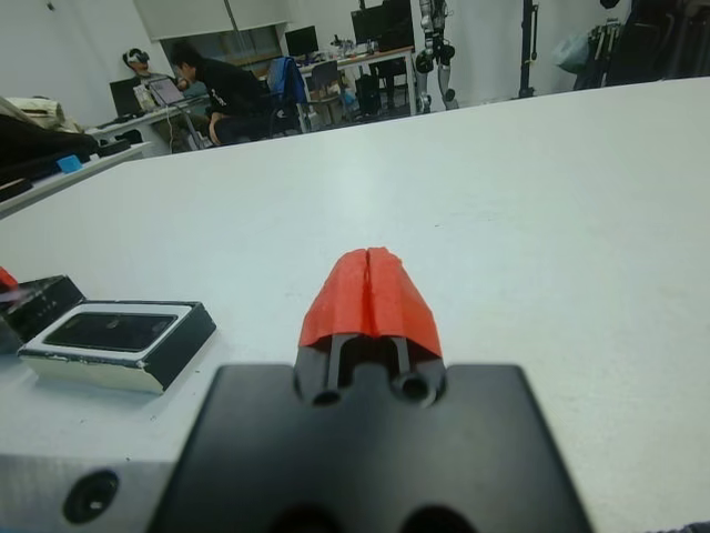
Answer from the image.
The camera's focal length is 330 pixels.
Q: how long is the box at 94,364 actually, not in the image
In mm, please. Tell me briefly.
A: The maximum extent of the box at 94,364 is roughly 109 millimetres.
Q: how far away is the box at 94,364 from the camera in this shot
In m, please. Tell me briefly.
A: In this image, the depth of the box at 94,364 is roughly 0.171 metres.
